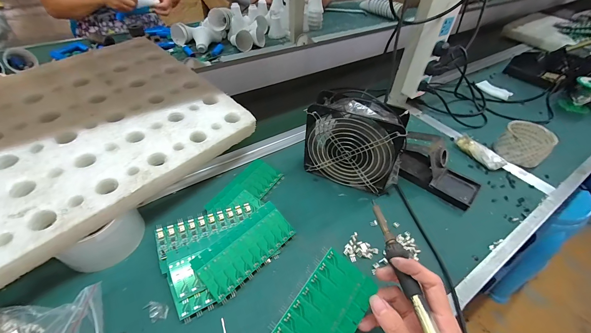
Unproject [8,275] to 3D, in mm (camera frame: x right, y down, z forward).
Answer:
(-300, 113, 270)

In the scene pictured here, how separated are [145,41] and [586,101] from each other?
111.0cm

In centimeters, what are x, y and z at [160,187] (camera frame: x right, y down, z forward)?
(-19.0, 3.0, 36.2)

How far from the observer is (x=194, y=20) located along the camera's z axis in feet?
5.543

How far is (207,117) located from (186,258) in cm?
23.1

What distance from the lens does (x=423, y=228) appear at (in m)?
0.411

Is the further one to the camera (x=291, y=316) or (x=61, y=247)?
(x=61, y=247)

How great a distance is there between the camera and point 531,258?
0.949 meters

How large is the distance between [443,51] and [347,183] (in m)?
0.349

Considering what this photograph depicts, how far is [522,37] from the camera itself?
3.434 ft

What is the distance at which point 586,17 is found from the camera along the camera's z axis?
1.271 meters

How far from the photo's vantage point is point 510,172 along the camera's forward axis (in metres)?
0.511

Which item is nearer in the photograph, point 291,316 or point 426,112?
point 291,316

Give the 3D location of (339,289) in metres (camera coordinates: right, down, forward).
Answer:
(0.043, 0.122, 0.255)

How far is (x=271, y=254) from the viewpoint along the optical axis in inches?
14.32

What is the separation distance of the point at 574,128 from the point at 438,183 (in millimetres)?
449

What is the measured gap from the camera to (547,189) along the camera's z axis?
48.0 cm

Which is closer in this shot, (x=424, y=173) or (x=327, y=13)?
(x=424, y=173)

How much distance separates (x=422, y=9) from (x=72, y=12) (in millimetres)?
1127

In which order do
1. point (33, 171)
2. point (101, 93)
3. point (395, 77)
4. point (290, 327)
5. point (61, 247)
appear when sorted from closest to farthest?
point (290, 327), point (61, 247), point (33, 171), point (101, 93), point (395, 77)

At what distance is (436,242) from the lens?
39.4 centimetres

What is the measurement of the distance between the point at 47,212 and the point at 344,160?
1.321ft

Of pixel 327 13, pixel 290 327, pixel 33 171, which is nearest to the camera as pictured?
pixel 290 327
